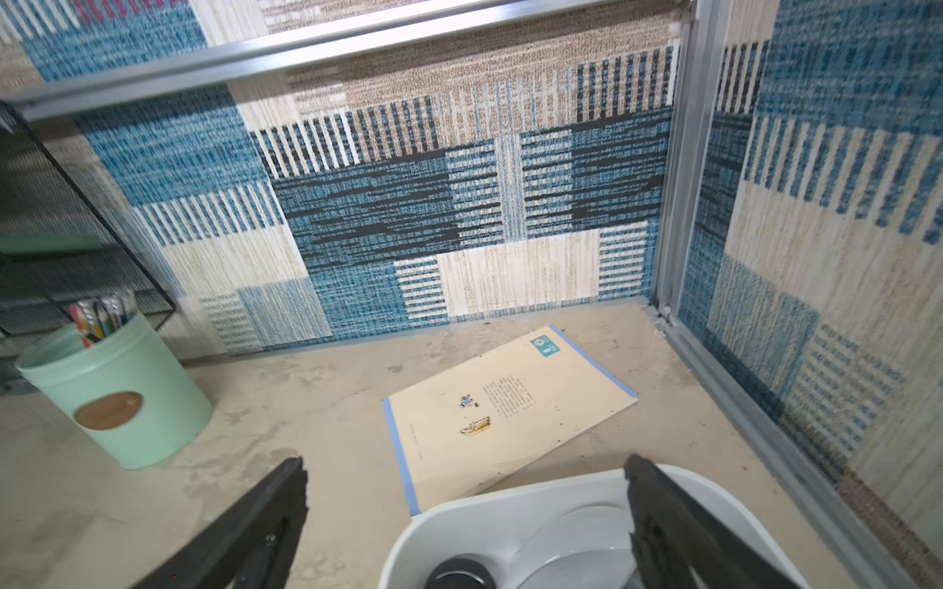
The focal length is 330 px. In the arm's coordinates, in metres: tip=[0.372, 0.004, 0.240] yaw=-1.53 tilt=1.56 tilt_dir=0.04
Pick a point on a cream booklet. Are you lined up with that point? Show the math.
Cream booklet: pixel (509, 413)
Where the gripper would land if lowered vertically: below the picture
Error right in the picture ≈ 0.014 m
Error up in the picture ≈ 0.222 m
Picture right, in the arm's axes = (cos(yaw), sin(yaw)) = (cos(-1.53), sin(-1.53)) = (0.041, -0.999)
Picture up, in the arm's axes = (-sin(yaw), cos(yaw)) = (0.999, 0.041)
Move = error right · picture right + error up · picture up = 0.014 · (0.041, -0.999) + 0.222 · (0.999, 0.041) = (0.222, -0.005) m
Target = tip + move = (0.372, 0.004) + (0.222, -0.005) = (0.594, -0.001) m
Length of the move = √(0.222² + (-0.005)²) = 0.222 m
Lined up (within 0.02 m)? 0.222 ≥ 0.02, so no
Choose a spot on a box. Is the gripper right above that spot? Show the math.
Box: pixel (485, 503)
Where the gripper would land if lowered vertically: below the picture
Error right in the picture ≈ -0.014 m
Error up in the picture ≈ 0.095 m
Picture right, in the arm's axes = (cos(yaw), sin(yaw)) = (cos(-1.53), sin(-1.53)) = (0.041, -0.999)
Picture up, in the arm's axes = (-sin(yaw), cos(yaw)) = (0.999, 0.041)
Move = error right · picture right + error up · picture up = -0.014 · (0.041, -0.999) + 0.095 · (0.999, 0.041) = (0.094, 0.018) m
Target = tip + move = (0.372, 0.004) + (0.094, 0.018) = (0.466, 0.022) m
Length of the move = √(0.094² + 0.018²) = 0.096 m
Lined up (within 0.02 m)? 0.096 ≥ 0.02, so no
